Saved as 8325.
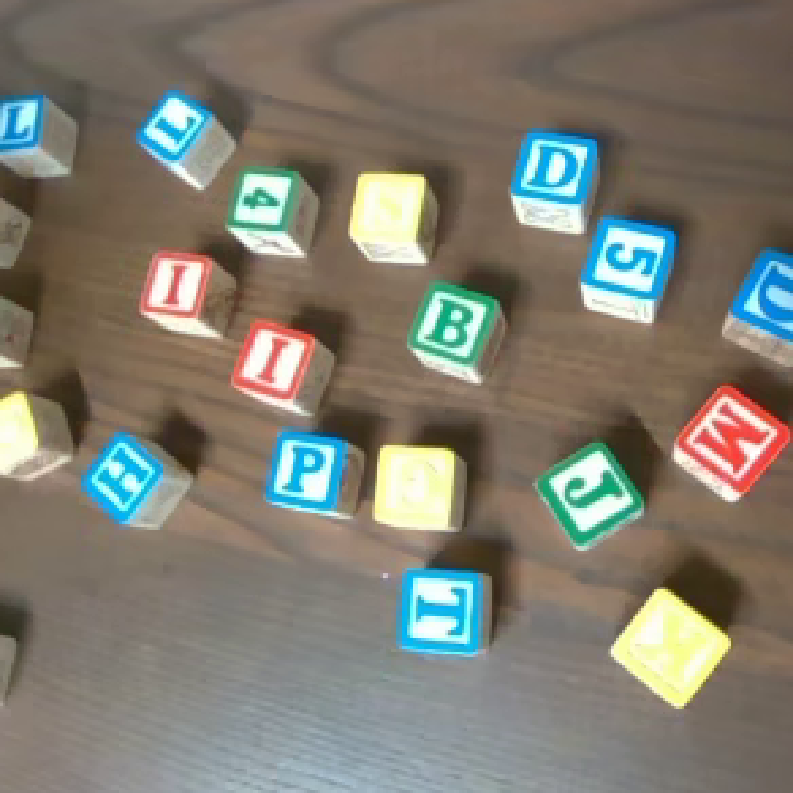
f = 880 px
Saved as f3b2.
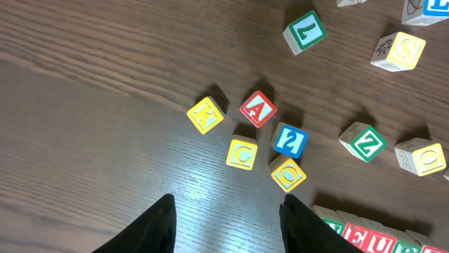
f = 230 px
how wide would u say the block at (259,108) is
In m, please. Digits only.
0.031

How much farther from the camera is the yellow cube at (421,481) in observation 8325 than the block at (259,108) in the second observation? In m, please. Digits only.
0.102

